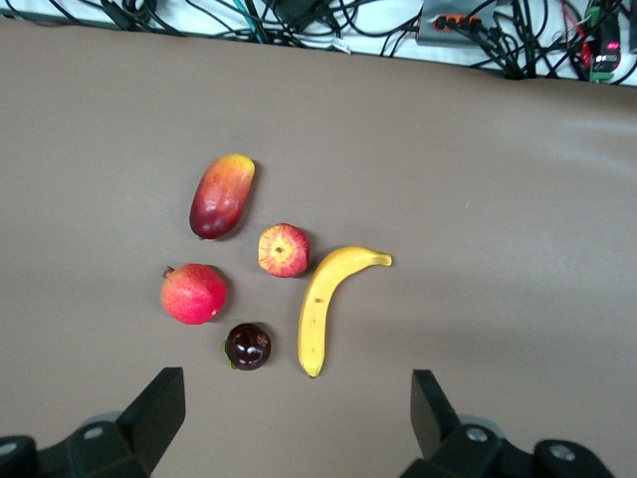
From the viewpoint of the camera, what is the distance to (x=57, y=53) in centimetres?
55.6

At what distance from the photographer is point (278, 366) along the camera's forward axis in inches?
21.09

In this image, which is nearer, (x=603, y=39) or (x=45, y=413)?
(x=603, y=39)

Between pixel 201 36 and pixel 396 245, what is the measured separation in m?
0.410

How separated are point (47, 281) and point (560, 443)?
0.642 metres

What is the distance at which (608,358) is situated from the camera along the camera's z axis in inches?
20.35

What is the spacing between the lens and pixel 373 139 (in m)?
0.535

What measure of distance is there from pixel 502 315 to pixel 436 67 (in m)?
0.354

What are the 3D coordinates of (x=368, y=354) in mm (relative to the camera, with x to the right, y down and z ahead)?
(65, 152, 531)

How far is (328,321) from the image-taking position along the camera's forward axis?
0.534 m

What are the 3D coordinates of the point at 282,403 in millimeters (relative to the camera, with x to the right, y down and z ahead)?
(-55, 223, 534)

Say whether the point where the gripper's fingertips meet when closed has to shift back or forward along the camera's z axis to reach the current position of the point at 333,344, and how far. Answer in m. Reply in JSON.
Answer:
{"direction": "forward", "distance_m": 0.369}

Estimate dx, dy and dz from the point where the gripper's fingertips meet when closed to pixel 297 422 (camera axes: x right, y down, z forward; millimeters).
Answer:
(-24, 187, 369)

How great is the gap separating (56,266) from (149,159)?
204 millimetres

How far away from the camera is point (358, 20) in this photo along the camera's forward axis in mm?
538

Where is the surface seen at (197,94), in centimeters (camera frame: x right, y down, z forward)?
(-17.7, -21.2, 54.7)

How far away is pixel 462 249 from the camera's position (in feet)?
1.731

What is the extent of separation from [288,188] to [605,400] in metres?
0.518

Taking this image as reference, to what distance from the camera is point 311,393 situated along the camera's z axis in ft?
1.748

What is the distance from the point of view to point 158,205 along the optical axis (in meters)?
0.546

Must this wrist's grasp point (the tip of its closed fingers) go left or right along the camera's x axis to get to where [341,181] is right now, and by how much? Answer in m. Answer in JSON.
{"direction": "right", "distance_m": 0.038}

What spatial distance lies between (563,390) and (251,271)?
0.457 metres

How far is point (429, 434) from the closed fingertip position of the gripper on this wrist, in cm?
6.0
